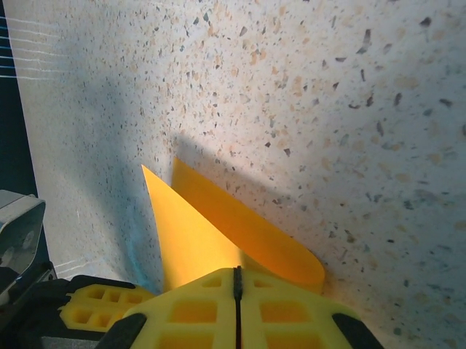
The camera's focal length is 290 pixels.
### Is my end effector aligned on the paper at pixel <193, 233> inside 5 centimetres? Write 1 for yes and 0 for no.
1

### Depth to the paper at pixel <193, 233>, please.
12.5 centimetres.

